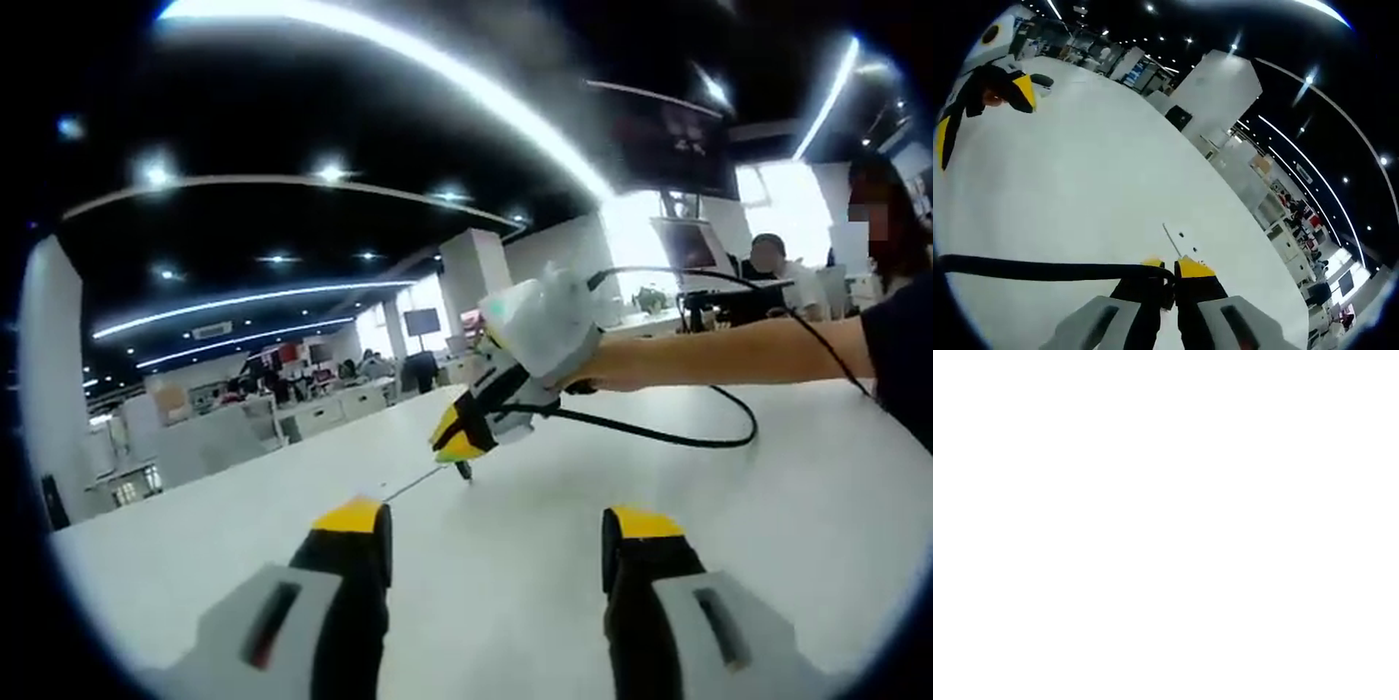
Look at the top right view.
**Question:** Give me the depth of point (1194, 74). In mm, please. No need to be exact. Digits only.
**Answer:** 2509

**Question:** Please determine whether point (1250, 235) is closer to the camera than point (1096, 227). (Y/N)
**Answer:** N.

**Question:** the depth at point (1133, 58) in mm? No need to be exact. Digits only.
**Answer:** 5227

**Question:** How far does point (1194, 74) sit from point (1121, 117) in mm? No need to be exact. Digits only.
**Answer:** 2893

